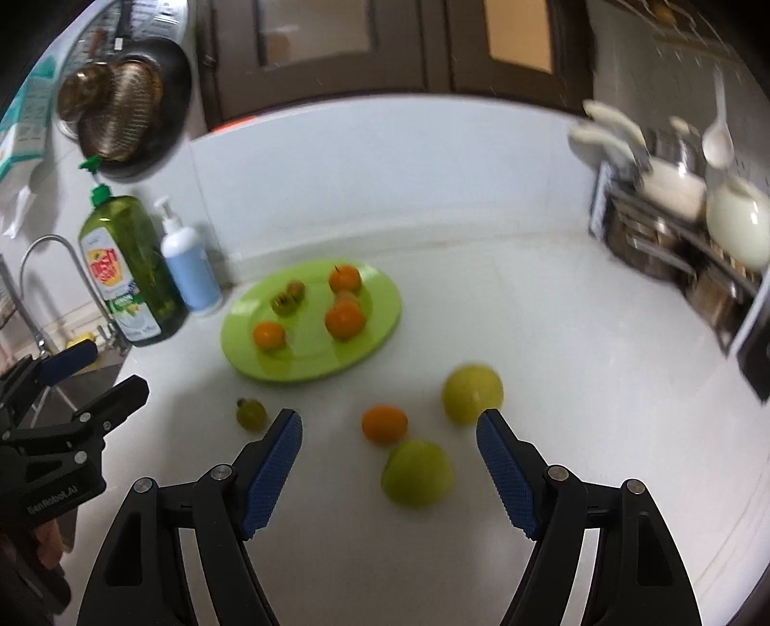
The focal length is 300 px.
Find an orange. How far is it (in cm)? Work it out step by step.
Location: (383, 424)
Opposite edges: (361, 425), (407, 425)
Span in the image = 407 - 361 = 46 px
Actual span ~ 3.5 cm
Depth = focal length * actual span / span in the image = 300 * 3.5 / 46 = 22.8 cm
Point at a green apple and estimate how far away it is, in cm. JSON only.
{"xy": [418, 475], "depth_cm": 16.6}
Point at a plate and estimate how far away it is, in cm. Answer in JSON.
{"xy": [311, 355], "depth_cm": 30.3}
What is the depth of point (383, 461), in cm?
21.8
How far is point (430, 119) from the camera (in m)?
0.352
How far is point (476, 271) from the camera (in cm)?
41.5
